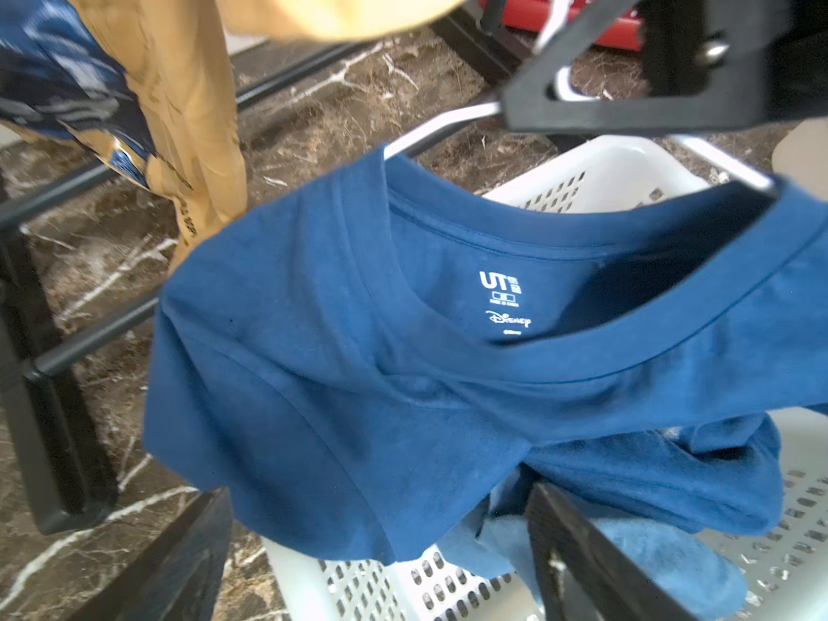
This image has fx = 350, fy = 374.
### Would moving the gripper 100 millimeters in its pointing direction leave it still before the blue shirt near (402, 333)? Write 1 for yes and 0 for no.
0

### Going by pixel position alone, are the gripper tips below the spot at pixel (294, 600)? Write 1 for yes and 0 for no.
0.

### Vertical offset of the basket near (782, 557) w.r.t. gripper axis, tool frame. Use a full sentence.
The up/down offset of the basket near (782, 557) from the tool axis, in the gripper's own frame, is 107 millimeters down.

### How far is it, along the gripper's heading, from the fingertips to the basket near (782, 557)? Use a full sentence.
The remaining forward travel before the fingers are even with the basket near (782, 557) is 47 millimeters.

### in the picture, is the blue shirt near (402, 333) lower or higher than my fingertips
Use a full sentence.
The blue shirt near (402, 333) is higher in the picture.

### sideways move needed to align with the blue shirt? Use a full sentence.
The lateral shift required before the jaws line up with the blue shirt is 11 millimeters right.

